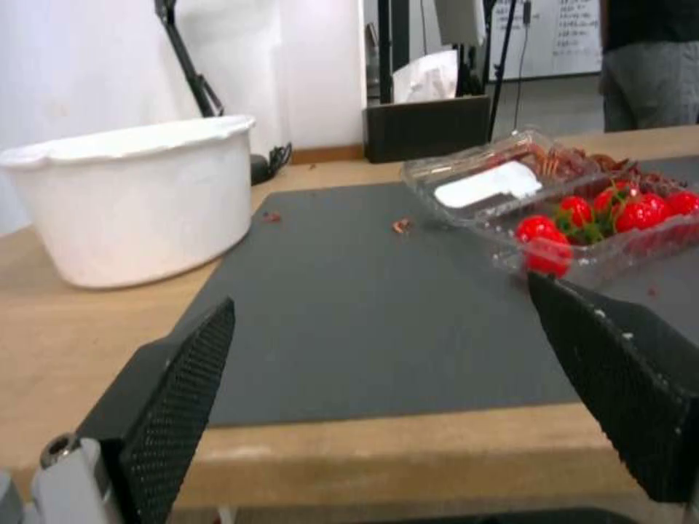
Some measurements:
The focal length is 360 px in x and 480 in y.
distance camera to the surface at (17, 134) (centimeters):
77.1
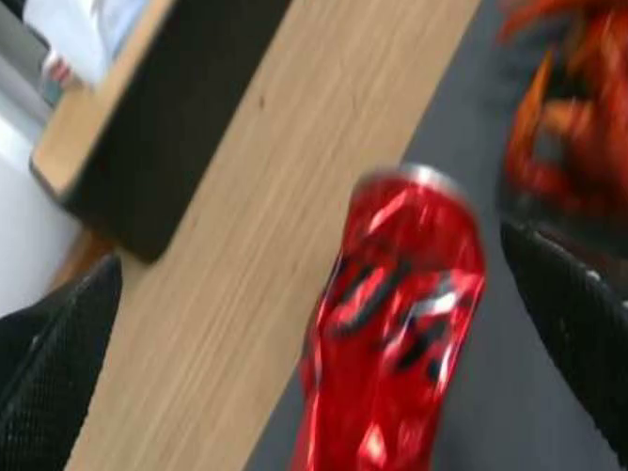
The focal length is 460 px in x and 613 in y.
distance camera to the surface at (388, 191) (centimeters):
20.2
